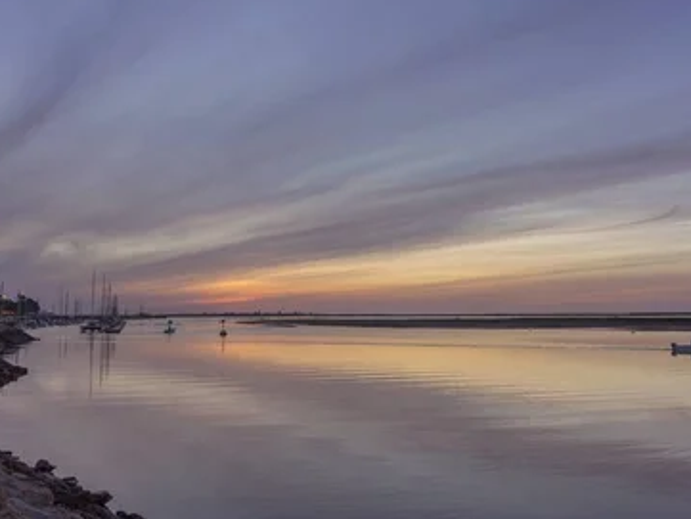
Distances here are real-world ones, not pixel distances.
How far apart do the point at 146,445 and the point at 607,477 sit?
44.4 ft

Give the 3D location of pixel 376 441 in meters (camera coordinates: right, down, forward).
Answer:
(0.90, 5.24, 26.39)

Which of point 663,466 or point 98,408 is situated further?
point 98,408

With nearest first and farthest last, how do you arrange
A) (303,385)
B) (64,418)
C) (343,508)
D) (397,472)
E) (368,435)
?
(343,508)
(397,472)
(368,435)
(64,418)
(303,385)

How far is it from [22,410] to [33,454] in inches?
459

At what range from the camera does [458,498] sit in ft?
63.1

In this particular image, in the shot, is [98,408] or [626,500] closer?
[626,500]

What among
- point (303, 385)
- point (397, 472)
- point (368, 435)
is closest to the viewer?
point (397, 472)

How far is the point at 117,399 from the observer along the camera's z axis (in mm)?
41199

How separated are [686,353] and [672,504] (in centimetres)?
5851

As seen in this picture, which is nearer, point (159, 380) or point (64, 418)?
point (64, 418)

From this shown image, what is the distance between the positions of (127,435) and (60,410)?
357 inches

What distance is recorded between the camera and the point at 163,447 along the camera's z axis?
26.8 m

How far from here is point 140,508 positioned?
19.8 m

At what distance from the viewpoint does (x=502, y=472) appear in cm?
2192

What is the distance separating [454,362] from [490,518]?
156 ft

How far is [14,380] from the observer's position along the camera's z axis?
5262 centimetres

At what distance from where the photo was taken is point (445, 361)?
220 ft

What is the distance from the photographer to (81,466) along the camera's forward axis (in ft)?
81.0

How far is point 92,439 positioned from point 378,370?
29.8 metres

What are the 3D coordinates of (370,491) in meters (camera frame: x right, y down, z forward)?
(0.56, 5.10, 20.21)

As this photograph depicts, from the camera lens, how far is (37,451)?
2771 centimetres

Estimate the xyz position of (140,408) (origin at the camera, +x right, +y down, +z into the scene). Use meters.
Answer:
(-8.19, 5.97, 36.92)
